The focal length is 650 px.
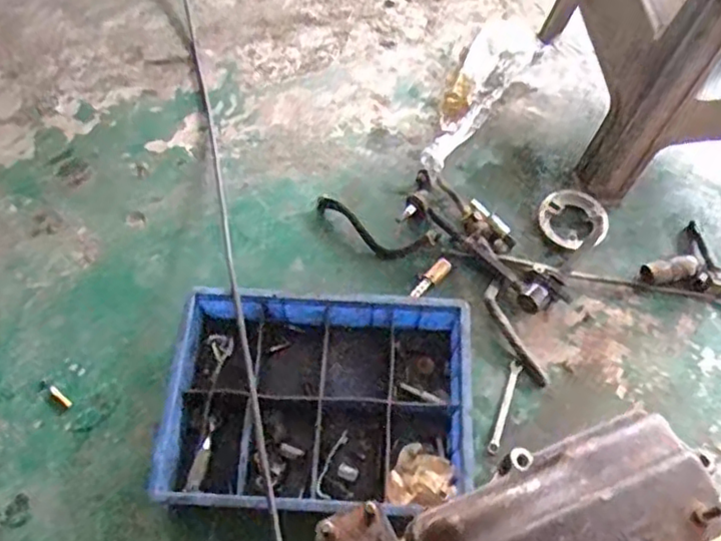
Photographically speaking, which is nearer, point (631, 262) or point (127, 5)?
point (631, 262)

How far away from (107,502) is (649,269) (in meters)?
0.973

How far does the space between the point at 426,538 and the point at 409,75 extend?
3.802ft

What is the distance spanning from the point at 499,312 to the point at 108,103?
961 millimetres

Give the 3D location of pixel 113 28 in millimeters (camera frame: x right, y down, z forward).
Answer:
(-601, -589, 1583)

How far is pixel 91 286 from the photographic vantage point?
46.49 inches

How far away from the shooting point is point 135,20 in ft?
5.151

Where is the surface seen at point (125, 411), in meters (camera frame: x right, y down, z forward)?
(-0.385, 0.230, 1.065)

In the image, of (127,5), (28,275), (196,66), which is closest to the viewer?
(28,275)

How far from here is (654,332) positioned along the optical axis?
1131 mm

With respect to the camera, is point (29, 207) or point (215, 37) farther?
point (215, 37)

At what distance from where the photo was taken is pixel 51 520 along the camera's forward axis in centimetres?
97.6

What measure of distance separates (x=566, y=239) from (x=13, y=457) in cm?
100.4

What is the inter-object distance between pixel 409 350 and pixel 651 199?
22.24 inches

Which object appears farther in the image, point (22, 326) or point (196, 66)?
point (196, 66)

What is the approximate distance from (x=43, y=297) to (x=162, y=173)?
0.323 meters

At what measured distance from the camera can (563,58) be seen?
1420mm

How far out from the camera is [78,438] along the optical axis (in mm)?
1035

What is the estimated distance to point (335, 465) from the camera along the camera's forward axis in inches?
39.13

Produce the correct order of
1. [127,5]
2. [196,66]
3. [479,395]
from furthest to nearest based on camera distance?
[127,5] > [196,66] > [479,395]

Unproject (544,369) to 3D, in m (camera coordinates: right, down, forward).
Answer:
(0.310, 0.166, 1.097)

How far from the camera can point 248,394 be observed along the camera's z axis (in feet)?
3.295

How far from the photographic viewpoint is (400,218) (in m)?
1.227
